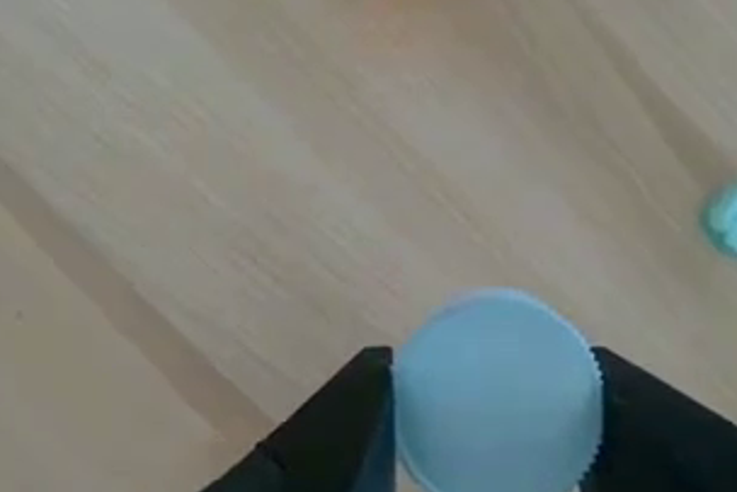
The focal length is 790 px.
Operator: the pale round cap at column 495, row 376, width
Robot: 2.7 centimetres
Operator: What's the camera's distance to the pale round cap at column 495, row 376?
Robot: 9.6 centimetres
